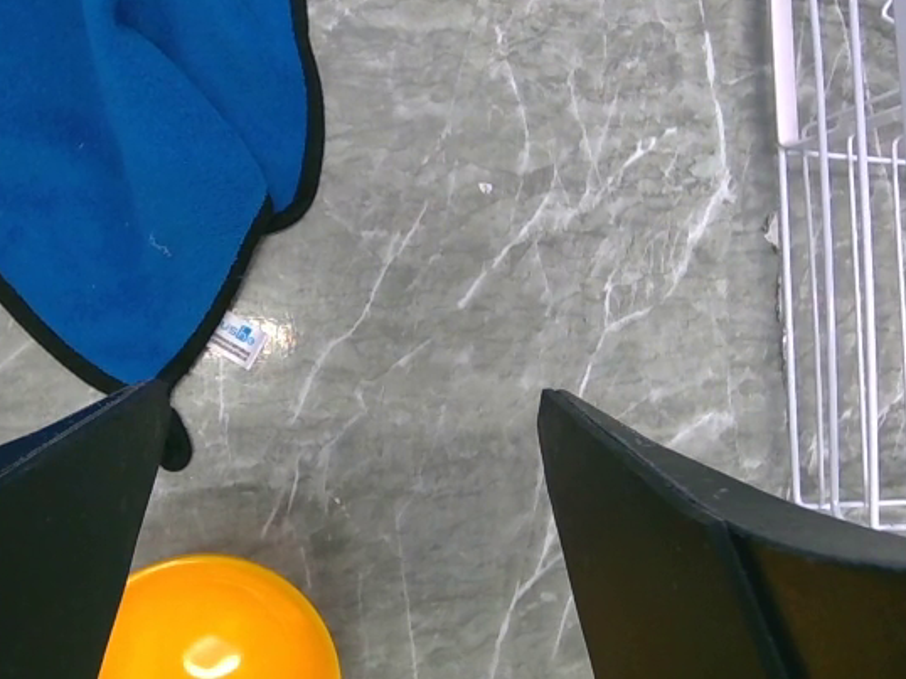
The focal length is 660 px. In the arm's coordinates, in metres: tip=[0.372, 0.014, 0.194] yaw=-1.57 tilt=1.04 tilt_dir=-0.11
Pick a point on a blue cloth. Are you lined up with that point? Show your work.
Blue cloth: pixel (81, 91)
Where the gripper would land if lowered vertically: (300, 411)
Gap right in the image ≈ -0.110 m
Gap up in the image ≈ 0.149 m
Image right, in the arm's axes = (cos(yaw), sin(yaw)) = (cos(-1.57), sin(-1.57)) = (0.001, -1.000)
Image up, in the arm's axes = (-sin(yaw), cos(yaw)) = (1.000, 0.001)
Move = gap right · image right + gap up · image up = -0.110 · (0.001, -1.000) + 0.149 · (1.000, 0.001) = (0.149, 0.110) m
Target = tip + move = (0.372, 0.014) + (0.149, 0.110) = (0.521, 0.124) m
Distance to move = √(0.149² + 0.110²) = 0.185 m
Lined up (within 0.02 m)? 0.185 ≥ 0.02, so no
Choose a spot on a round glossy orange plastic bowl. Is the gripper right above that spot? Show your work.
Round glossy orange plastic bowl: pixel (216, 642)
Where the gripper would land if lowered vertically: (300, 411)
Gap right in the image ≈ -0.035 m
Gap up in the image ≈ -0.102 m
Image right, in the arm's axes = (cos(yaw), sin(yaw)) = (cos(-1.57), sin(-1.57)) = (0.001, -1.000)
Image up, in the arm's axes = (-sin(yaw), cos(yaw)) = (1.000, 0.001)
Move = gap right · image right + gap up · image up = -0.035 · (0.001, -1.000) + (-0.102) · (1.000, 0.001) = (-0.102, 0.035) m
Target = tip + move = (0.372, 0.014) + (-0.102, 0.035) = (0.270, 0.049) m
Distance to move = √((-0.102)² + 0.035²) = 0.108 m
Lined up (within 0.02 m)? 0.108 ≥ 0.02, so no
